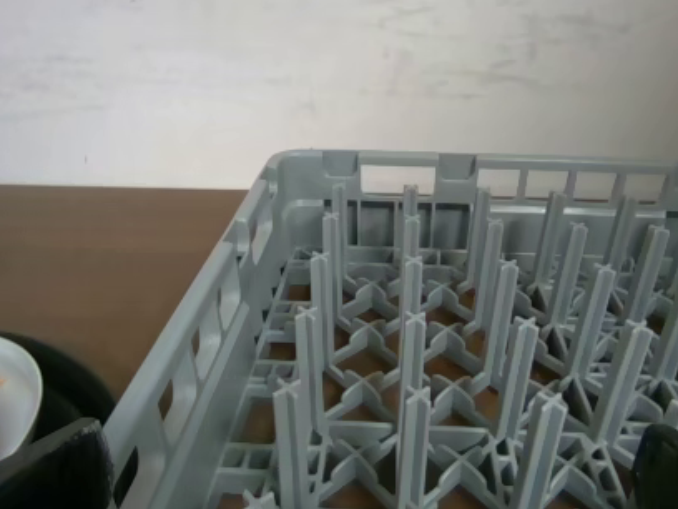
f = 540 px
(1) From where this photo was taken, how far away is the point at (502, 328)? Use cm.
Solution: Around 32.3 centimetres.
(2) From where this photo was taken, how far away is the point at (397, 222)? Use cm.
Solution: Around 45.9 centimetres.
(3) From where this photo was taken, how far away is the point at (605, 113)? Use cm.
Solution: Around 56.9 centimetres.
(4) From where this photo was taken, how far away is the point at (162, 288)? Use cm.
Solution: Around 46.2 centimetres.
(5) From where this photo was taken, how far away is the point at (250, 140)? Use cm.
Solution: Around 61.2 centimetres.
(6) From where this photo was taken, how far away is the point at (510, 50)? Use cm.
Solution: Around 54.5 centimetres.
